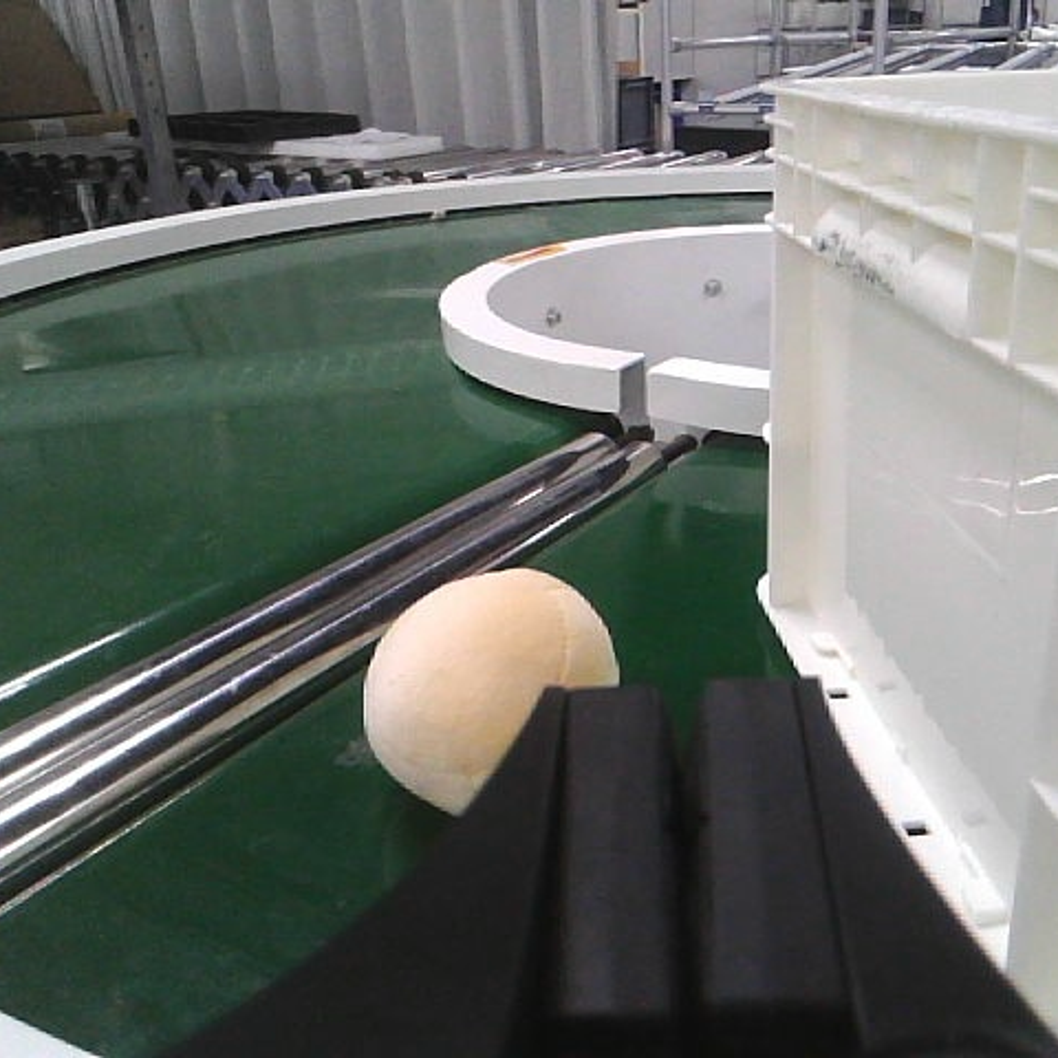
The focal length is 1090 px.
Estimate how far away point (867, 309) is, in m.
0.368
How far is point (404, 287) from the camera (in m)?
1.146
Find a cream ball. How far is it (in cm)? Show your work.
Location: (492, 682)
Endpoints: (375, 759), (578, 593)
Span in pixels = √((578 − 375)² + (759 − 593)²) = 262 px
True span ≈ 8.2 cm
Distance = focal length × true span / span in pixels = 1090 × 8.2 / 262 = 34.1 cm
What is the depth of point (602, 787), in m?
0.093
